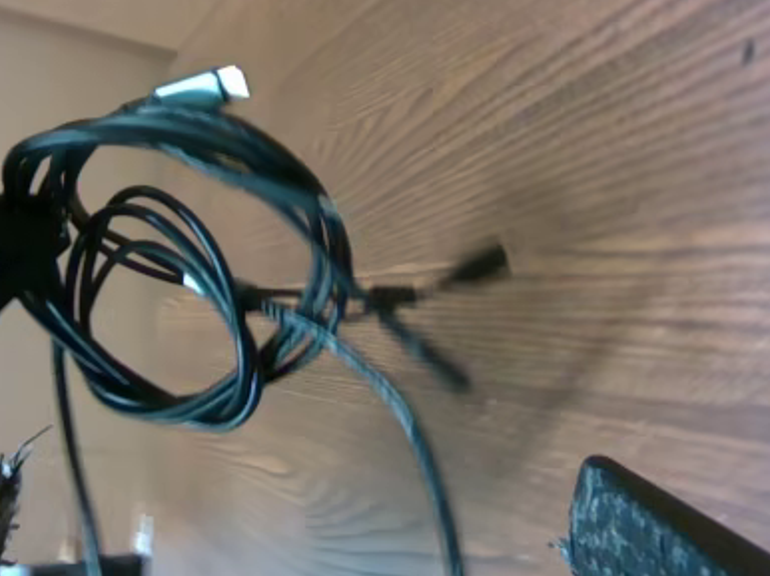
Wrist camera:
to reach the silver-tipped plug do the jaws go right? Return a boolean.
False
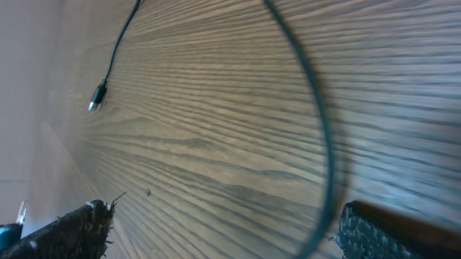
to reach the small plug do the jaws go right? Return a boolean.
False
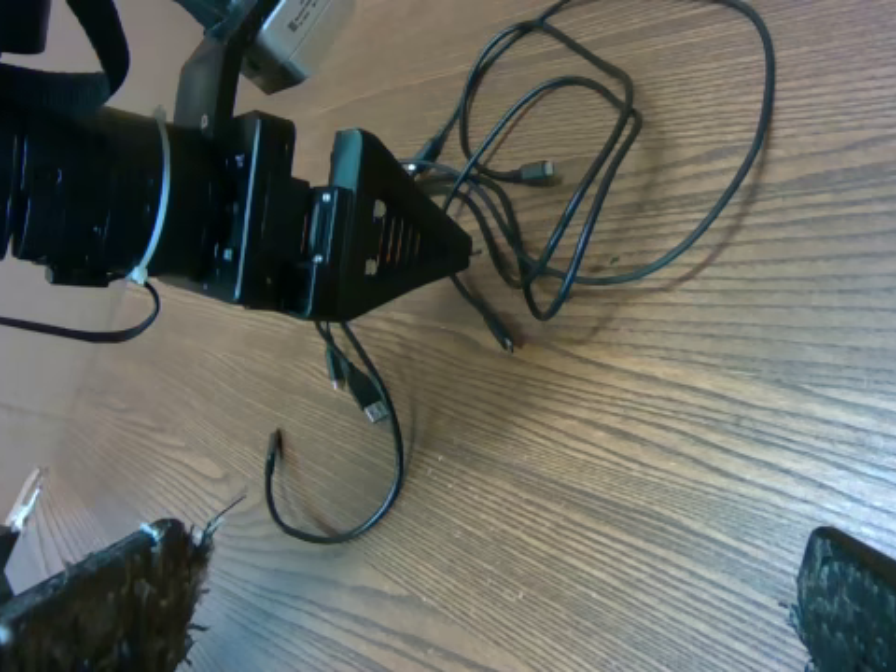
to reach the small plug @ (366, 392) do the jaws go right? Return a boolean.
False
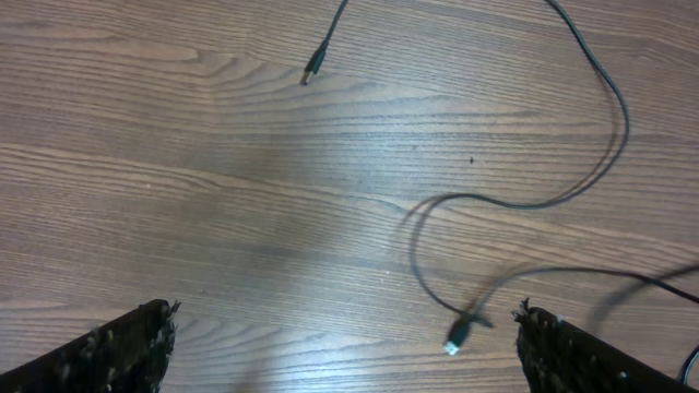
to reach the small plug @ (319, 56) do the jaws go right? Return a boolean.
False
